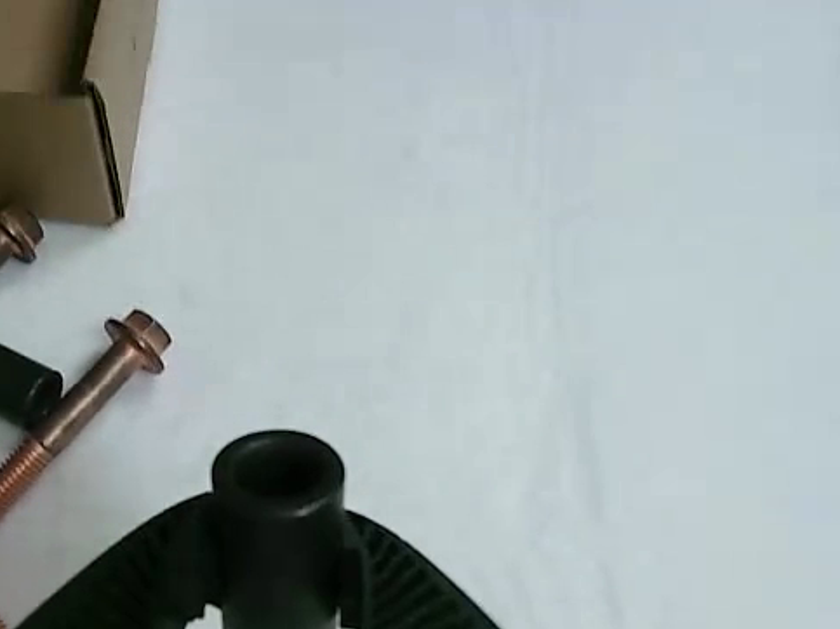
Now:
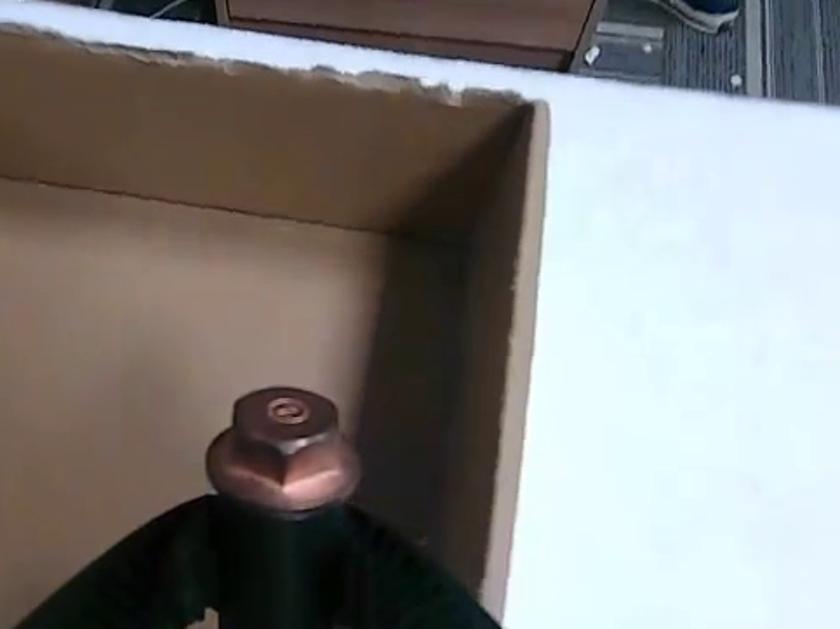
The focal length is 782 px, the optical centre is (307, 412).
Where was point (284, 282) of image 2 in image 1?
out of view
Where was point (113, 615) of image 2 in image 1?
on the gripper
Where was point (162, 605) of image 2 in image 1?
on the gripper
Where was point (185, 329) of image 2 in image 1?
out of view
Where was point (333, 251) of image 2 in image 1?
out of view
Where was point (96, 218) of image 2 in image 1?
out of view
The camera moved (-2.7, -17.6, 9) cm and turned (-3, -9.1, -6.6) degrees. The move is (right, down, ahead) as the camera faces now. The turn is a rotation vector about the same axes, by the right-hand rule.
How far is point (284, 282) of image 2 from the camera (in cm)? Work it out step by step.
Same point in image 1: out of view, so can't triangulate
Estimated depth ≈ 21.3 cm
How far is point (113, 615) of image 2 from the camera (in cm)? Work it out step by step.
Same point in image 1: it moves with the camera, so can't triangulate
Estimated depth ≈ 10.1 cm
